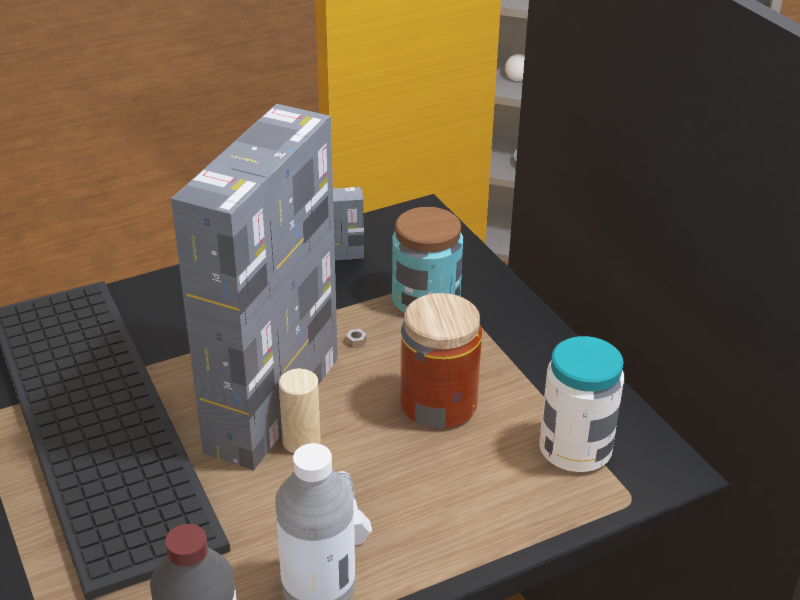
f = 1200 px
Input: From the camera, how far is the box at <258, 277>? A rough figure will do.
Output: 1052 mm
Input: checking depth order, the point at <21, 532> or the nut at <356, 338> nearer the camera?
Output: The point at <21, 532>
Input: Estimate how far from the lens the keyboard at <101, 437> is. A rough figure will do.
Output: 1162 mm
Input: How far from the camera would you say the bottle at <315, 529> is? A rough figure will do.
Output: 954 mm
